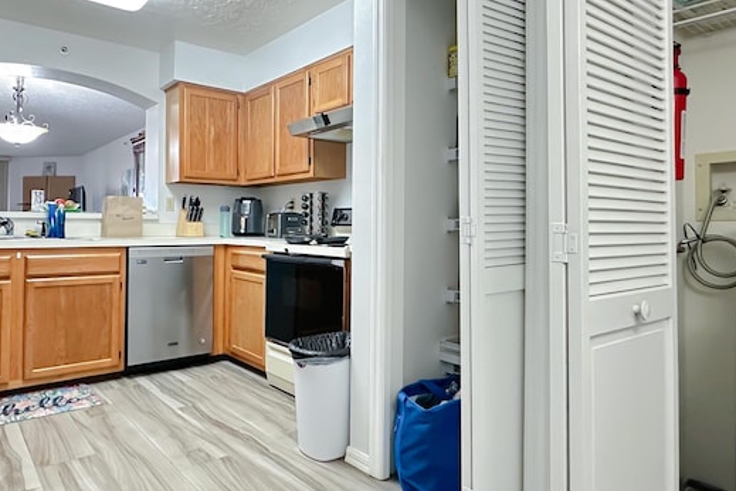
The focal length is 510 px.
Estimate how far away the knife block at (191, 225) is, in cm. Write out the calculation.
Edge pixels: (185, 208), (185, 237)
Real size ≈ 22.3 cm
Apparent size = 237 − 208 = 29 px
Distance = focal length × real size / apparent size = 510 × 22.3 / 29 = 392.2 cm
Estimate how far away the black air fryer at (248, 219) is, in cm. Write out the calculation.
Edge pixels: (248, 196), (248, 236)
Real size ≈ 32.2 cm
Apparent size = 236 − 196 = 40 px
Distance = focal length × real size / apparent size = 510 × 32.2 / 40 = 410.6 cm
